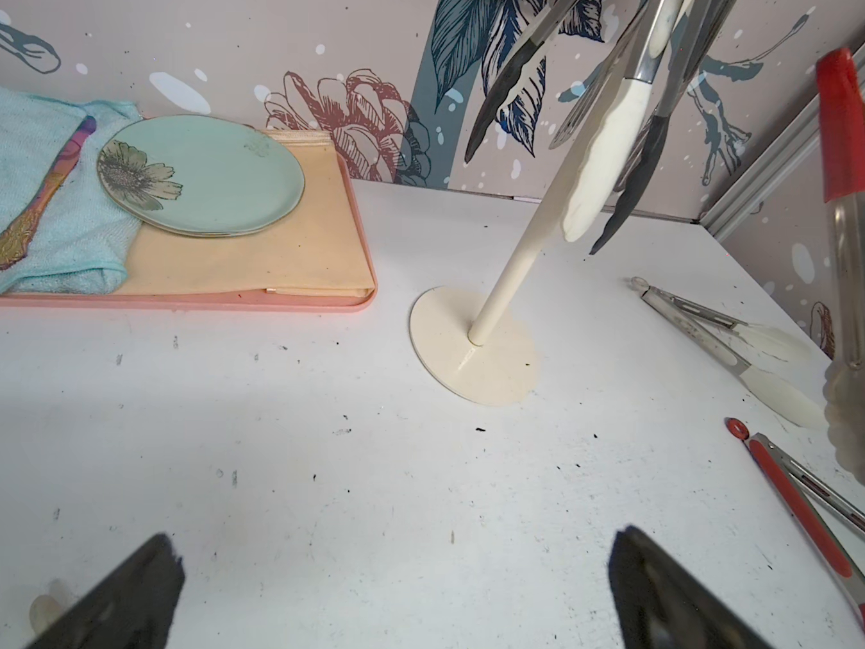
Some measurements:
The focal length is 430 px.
**Along the approach vector, what's the offset from the TCP to the pink tray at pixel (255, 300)?**
About 0.285 m, forward only.

**Which way to the pink tray from the tool tip, left or right?**
My answer: left.

